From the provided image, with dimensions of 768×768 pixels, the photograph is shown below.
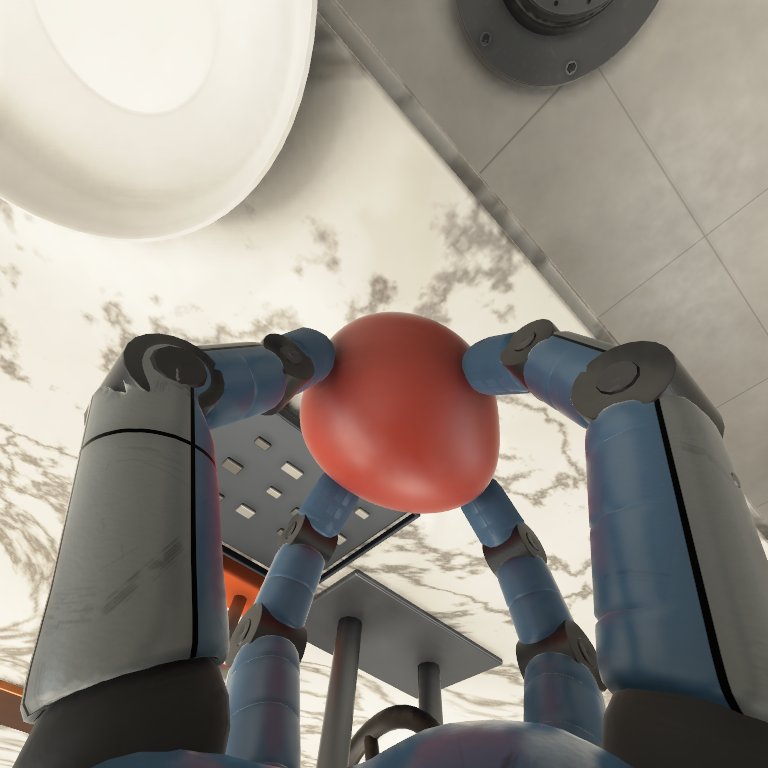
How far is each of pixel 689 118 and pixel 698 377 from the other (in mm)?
809

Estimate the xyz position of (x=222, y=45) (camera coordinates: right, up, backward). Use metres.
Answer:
(-0.085, 0.178, -0.194)

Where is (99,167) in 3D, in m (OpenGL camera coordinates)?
(-0.167, 0.127, -0.217)

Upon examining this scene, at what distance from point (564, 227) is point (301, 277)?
108.6 centimetres

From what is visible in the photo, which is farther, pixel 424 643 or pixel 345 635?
pixel 424 643

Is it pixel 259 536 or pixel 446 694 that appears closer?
pixel 259 536

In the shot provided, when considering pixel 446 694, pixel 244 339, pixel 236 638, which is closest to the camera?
pixel 236 638

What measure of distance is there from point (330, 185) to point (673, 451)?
9.30 inches

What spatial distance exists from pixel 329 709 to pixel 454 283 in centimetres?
42.8

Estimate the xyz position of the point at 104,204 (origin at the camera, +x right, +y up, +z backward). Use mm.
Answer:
(-160, 103, -212)

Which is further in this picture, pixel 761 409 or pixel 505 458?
pixel 761 409

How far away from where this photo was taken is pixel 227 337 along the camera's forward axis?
0.285 meters

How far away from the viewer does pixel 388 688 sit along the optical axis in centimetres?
54.7

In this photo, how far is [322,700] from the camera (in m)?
0.577

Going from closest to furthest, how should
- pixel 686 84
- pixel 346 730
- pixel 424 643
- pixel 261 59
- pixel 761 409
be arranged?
pixel 261 59, pixel 346 730, pixel 424 643, pixel 686 84, pixel 761 409

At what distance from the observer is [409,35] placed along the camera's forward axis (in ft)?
2.955

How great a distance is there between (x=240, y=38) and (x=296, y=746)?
0.287 meters

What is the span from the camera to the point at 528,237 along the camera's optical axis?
0.277 metres

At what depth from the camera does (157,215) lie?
0.210 m

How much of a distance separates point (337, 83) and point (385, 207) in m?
0.068

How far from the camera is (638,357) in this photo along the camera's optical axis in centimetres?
6.5

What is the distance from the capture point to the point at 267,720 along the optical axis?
86mm

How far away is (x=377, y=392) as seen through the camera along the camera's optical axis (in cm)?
11.3
